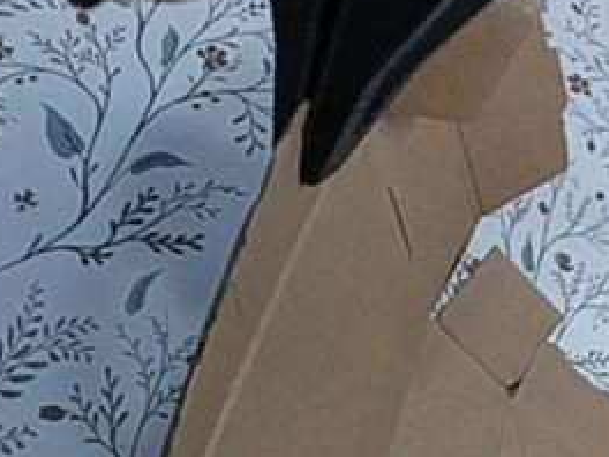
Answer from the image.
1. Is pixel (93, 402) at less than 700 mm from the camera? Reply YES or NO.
YES
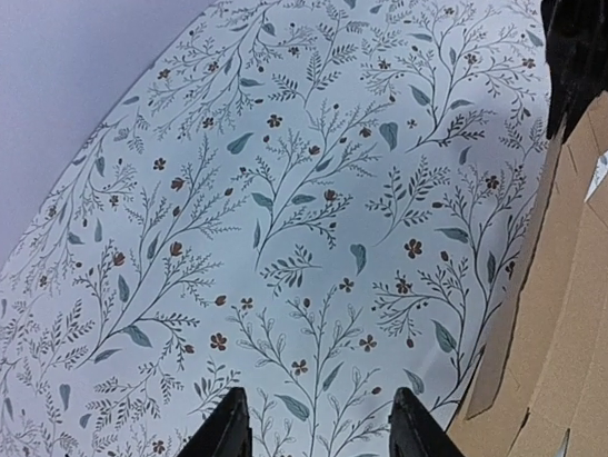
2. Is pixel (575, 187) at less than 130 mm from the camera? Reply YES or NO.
NO
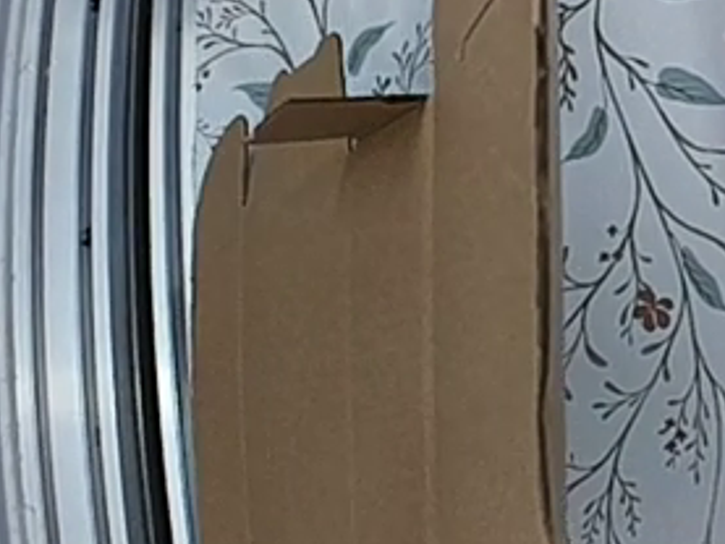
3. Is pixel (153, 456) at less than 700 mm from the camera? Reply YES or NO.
YES
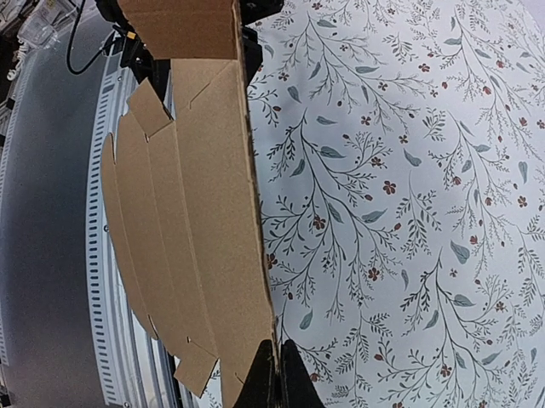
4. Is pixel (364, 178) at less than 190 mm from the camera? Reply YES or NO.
NO
